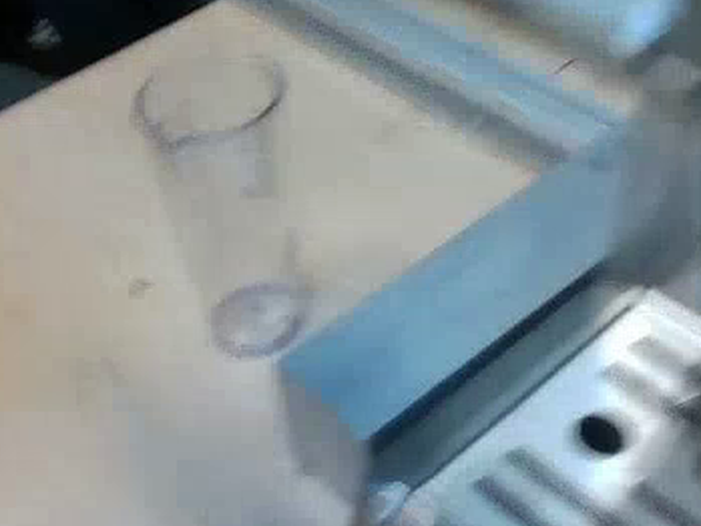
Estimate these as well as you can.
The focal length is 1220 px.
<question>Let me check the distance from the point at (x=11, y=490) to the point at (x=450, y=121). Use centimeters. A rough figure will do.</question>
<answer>about 27 cm</answer>
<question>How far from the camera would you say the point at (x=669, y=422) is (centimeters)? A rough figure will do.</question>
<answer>about 39 cm</answer>
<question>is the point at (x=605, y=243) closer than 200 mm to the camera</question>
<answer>no</answer>
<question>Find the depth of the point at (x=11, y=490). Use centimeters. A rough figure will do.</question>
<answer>about 47 cm</answer>
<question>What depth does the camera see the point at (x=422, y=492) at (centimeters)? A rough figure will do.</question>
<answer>about 38 cm</answer>
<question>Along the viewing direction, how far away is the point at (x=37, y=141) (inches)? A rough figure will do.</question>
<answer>about 25 in</answer>
